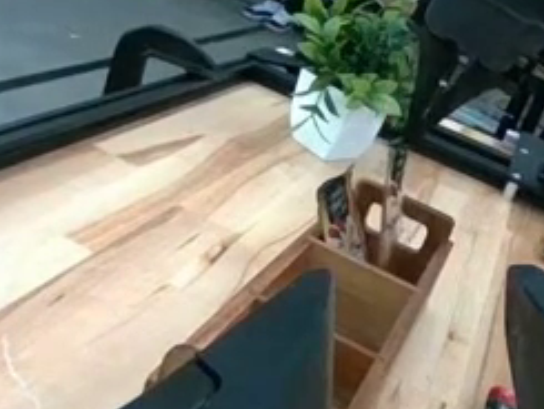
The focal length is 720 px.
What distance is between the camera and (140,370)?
0.352 m

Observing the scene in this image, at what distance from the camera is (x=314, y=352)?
84mm

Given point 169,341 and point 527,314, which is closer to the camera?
point 527,314

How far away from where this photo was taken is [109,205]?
48.0 cm

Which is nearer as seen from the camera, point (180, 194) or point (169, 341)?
point (169, 341)

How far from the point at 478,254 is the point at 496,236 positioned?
55 millimetres

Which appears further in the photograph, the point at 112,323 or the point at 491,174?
the point at 491,174

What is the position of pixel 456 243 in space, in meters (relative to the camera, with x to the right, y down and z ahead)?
(0.153, 0.032, 0.583)

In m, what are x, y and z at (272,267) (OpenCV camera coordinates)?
(0.001, 0.032, 0.370)

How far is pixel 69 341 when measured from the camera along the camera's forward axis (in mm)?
356

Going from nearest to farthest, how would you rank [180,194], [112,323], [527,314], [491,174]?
[527,314] → [112,323] → [180,194] → [491,174]

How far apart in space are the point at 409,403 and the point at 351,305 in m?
0.062

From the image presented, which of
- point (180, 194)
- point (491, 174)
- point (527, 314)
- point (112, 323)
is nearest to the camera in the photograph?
point (527, 314)

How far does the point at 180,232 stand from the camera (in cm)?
47.6

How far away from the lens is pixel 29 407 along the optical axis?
0.314 meters

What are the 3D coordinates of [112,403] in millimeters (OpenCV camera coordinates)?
(-69, 87, 329)

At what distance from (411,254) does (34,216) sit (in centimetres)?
23.3

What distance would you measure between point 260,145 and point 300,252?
0.263 m

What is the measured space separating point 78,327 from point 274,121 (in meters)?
0.391

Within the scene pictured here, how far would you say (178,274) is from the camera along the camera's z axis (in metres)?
0.431

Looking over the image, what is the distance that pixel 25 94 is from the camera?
8.830ft

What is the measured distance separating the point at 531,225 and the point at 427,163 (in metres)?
0.129

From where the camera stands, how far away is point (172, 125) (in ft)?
2.064
